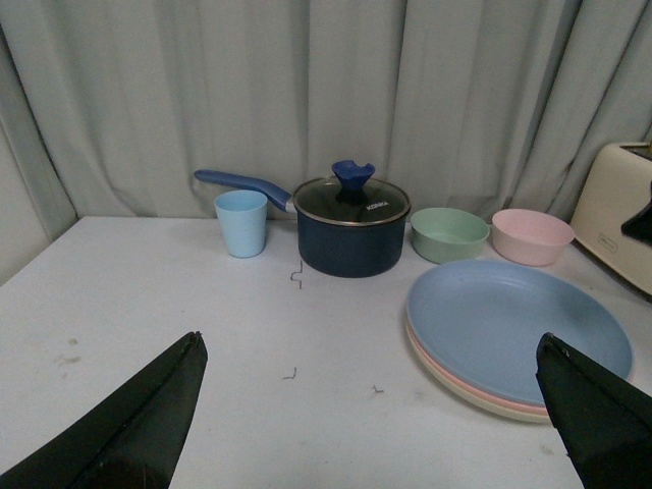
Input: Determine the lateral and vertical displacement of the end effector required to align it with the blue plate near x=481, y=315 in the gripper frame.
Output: 18.0 centimetres right and 24.5 centimetres down
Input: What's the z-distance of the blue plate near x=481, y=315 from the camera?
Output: 49.2 centimetres
